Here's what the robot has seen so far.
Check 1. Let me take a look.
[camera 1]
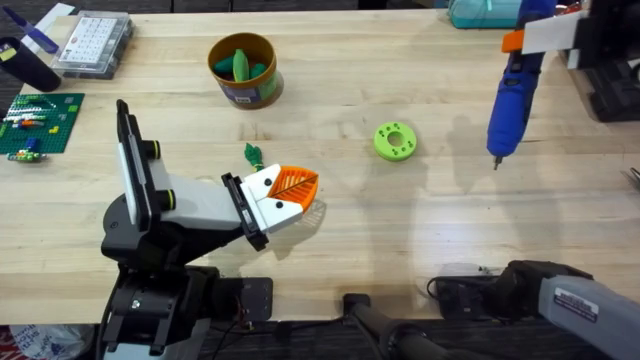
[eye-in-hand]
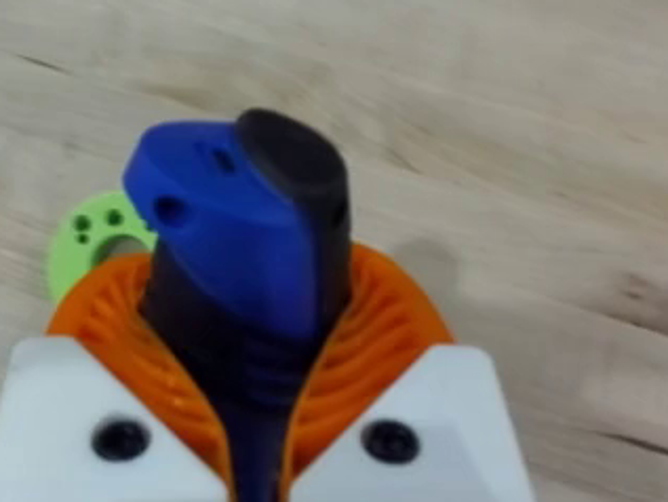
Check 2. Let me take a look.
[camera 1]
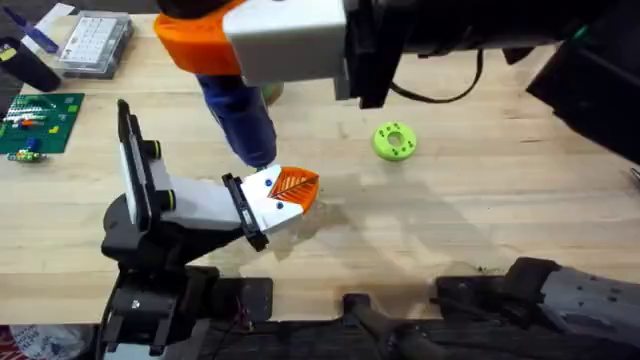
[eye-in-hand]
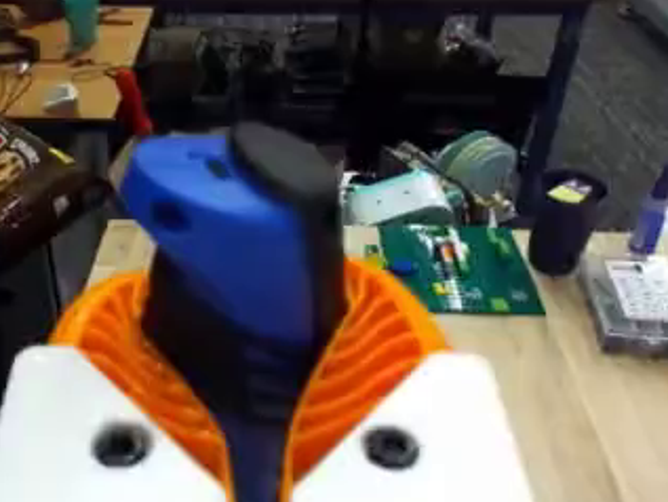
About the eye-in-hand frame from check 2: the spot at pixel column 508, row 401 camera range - 0.771m.
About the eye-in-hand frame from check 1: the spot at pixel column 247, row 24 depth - 0.461m.
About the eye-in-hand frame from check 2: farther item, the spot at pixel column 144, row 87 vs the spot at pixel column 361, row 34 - The spot at pixel column 144, row 87.
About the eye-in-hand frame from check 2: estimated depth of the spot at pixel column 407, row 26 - 2.909m.
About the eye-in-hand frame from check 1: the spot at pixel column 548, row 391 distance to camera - 0.432m.
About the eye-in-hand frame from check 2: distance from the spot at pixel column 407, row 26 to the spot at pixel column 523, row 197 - 0.801m.
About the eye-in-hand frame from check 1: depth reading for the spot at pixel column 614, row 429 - 0.430m.
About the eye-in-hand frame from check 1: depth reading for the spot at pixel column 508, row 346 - 0.436m.
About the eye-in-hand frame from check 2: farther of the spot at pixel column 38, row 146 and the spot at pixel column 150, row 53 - The spot at pixel column 150, row 53.
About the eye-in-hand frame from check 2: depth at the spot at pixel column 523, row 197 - 2.606m.
